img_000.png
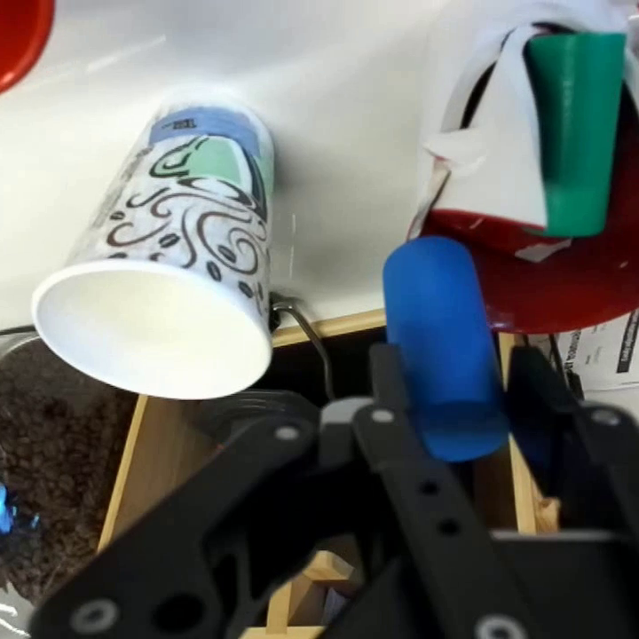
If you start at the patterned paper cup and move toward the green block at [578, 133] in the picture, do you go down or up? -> up
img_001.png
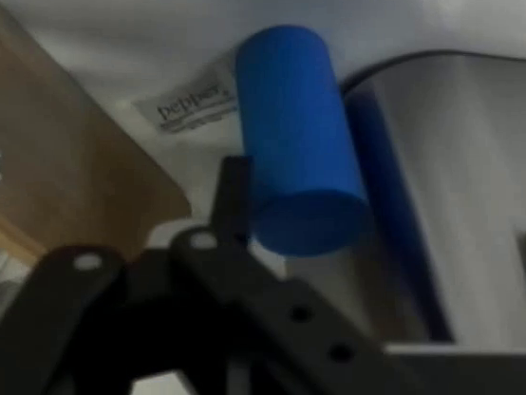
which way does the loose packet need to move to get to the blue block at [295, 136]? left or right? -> right
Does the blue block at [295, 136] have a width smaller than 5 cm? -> yes
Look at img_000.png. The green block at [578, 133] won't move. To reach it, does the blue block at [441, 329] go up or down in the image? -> up
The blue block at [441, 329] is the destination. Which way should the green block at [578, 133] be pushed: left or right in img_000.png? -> left
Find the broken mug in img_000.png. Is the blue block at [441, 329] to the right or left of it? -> left
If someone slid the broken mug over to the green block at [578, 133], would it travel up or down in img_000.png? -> up
